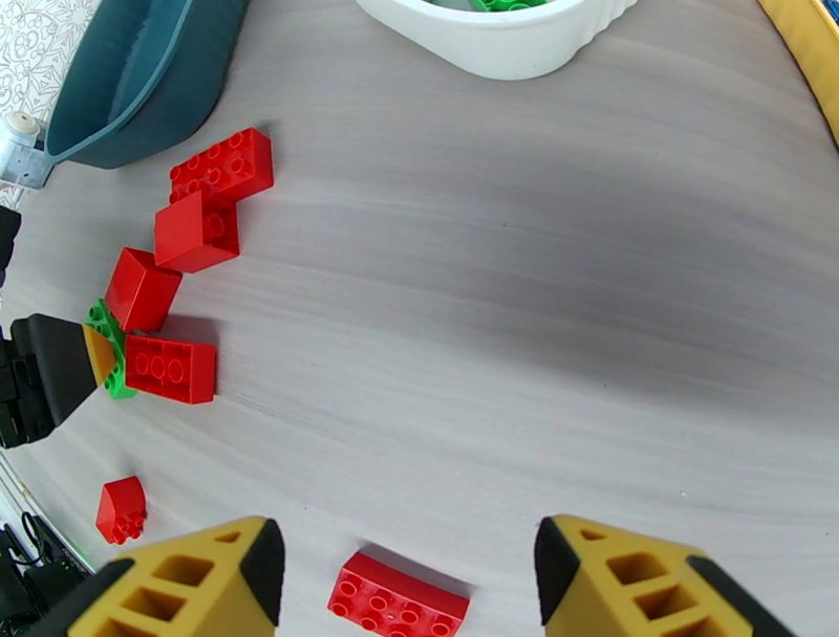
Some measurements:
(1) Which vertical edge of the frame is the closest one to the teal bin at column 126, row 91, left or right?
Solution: left
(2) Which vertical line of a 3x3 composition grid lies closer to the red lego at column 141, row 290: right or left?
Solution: left
